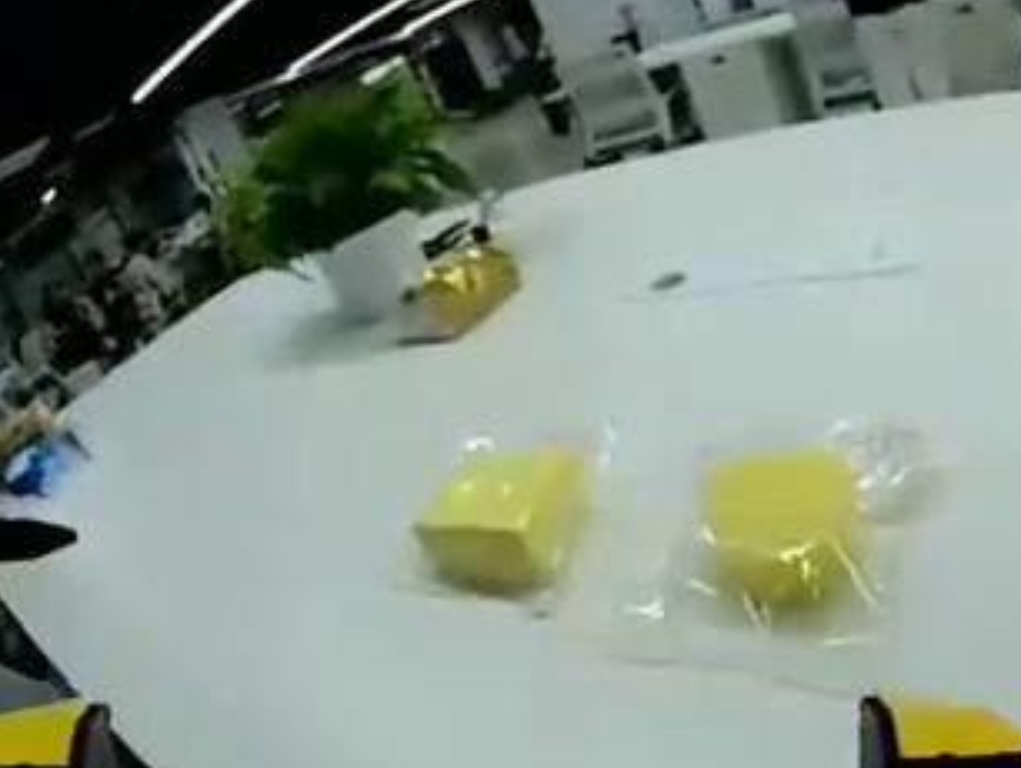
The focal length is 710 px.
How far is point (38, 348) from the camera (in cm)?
486.7
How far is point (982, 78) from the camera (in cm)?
217.8
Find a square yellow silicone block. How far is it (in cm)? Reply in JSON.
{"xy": [505, 515], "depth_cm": 39.1}
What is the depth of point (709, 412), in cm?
46.4
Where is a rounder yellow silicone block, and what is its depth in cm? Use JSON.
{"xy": [779, 525], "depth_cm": 29.8}
